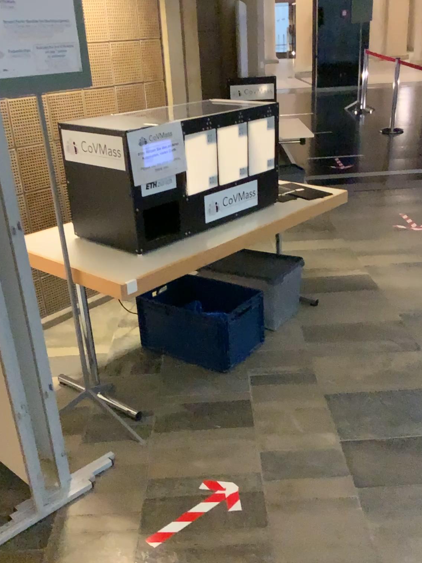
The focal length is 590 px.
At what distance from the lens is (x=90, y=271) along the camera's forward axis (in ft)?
7.99

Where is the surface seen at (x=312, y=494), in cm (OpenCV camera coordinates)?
(37, 78, 214)

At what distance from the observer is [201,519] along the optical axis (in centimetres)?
207

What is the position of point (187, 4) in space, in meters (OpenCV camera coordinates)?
(-0.16, -1.85, 3.99)

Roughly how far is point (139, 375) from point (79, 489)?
85 centimetres

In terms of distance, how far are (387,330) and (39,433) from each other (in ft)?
6.50

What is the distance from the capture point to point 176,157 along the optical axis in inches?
101

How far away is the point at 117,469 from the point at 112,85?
2355 mm

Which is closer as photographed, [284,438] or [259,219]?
[284,438]

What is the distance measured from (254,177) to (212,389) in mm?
1073

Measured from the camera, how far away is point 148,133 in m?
2.45

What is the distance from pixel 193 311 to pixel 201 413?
0.61 m

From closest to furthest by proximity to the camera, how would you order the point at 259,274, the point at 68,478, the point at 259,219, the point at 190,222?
the point at 68,478
the point at 190,222
the point at 259,219
the point at 259,274

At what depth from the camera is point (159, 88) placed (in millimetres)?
4000

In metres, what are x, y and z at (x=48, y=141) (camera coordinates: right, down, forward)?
(-0.88, -0.76, 3.23)

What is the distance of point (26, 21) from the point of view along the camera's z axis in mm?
2046

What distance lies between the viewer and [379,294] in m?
3.76

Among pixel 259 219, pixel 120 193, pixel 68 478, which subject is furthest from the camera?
pixel 259 219

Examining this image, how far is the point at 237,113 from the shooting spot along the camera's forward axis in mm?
2869

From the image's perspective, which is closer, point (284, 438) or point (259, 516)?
point (259, 516)

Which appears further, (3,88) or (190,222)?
(190,222)

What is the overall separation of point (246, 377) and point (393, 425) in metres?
0.76

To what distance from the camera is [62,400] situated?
9.17 ft
